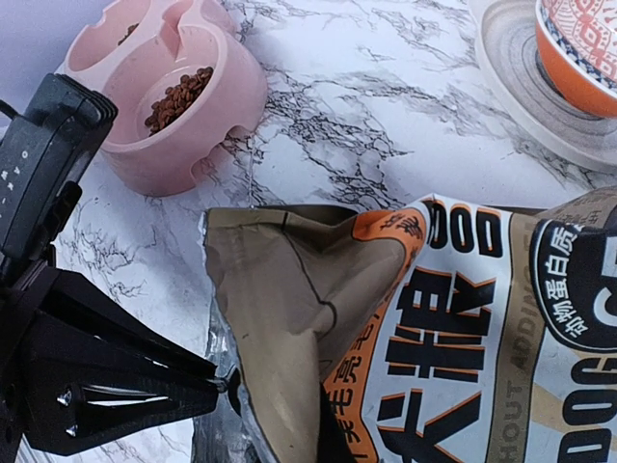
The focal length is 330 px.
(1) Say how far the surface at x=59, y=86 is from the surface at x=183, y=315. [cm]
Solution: 18.6 centimeters
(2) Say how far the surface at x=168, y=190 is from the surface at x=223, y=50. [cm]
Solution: 11.6 centimeters
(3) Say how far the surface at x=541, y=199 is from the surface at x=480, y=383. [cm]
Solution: 13.5 centimeters
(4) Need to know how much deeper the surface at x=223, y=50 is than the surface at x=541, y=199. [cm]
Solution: 3.2 centimeters
